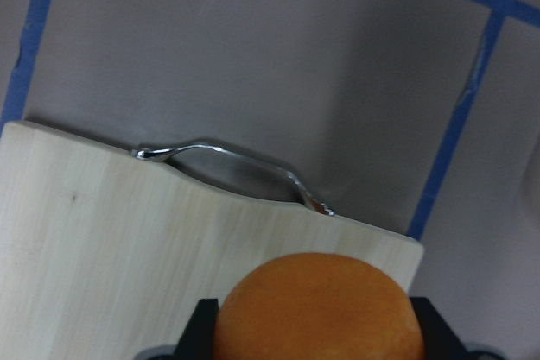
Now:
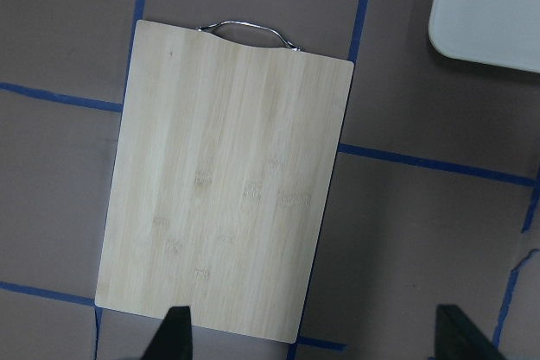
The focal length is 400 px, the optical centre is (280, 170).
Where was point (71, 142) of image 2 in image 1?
out of view
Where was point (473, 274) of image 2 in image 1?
out of view
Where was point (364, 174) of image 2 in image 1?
out of view
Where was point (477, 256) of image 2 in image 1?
out of view
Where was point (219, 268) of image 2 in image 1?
out of view
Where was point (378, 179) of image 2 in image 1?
out of view
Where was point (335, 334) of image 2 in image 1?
out of view
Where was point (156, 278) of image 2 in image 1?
out of view
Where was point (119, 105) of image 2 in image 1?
out of view
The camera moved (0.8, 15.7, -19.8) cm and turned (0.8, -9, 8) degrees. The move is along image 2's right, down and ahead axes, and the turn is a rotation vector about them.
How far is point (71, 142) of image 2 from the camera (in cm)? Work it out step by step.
In image 1: out of view, so can't triangulate
Depth by eye ≈ 46.1 cm
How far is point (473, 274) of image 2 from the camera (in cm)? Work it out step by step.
In image 1: out of view, so can't triangulate
Depth by eye ≈ 47.2 cm
